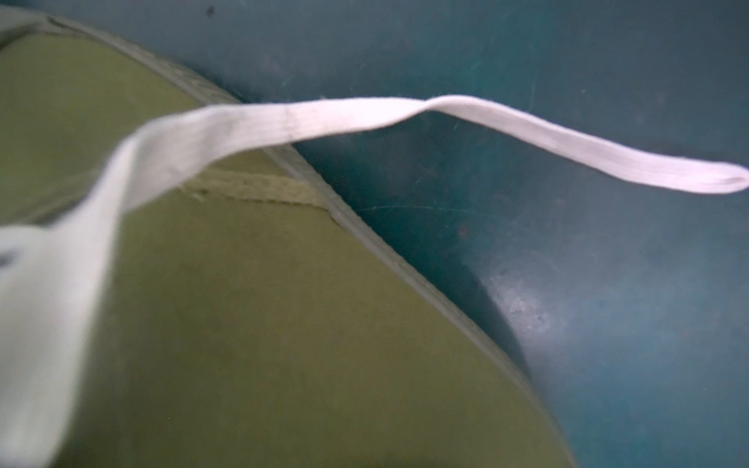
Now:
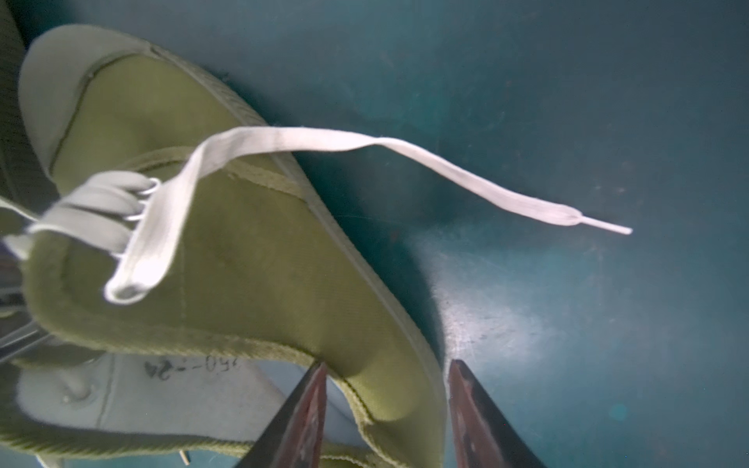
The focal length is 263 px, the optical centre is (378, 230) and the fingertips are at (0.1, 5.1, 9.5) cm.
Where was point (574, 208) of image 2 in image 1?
[740, 166]
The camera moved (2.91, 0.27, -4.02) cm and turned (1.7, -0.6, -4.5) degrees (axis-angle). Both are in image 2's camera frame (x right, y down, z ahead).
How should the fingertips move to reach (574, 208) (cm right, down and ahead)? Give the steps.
In image 1: (740, 166)
Lens distortion: small
Corrected for the turn = (740, 166) rotated by (-1.7, 0.6, 4.5) degrees = (750, 202)
Shift in x = 750 - 574 = 176 px
Pixels from centre = 750 - 378 = 372 px
Depth = (focal length * move right - pixels from centre * move ahead) / shift = (263 * 2.91 - 372 * (-4.02)) / 176 = (765.33 - (-1495.44)) / 176 = 2260.77 / 176 = 12.8 cm
Right of the camera = (x - centre x) * depth / focal length = (574 - 378) * 12.8 / 263 = 9.5 cm
Down from the camera = (y - centre y) * depth / focal length = (208 - 230) * 12.8 / 263 = -1.1 cm
Offset = (right, down, depth) - fingertips = (9.5, -1.1, 12.8) - (0.1, 5.1, 9.5) = (9.4, -6.2, 3.3) cm
Between the fingers? no
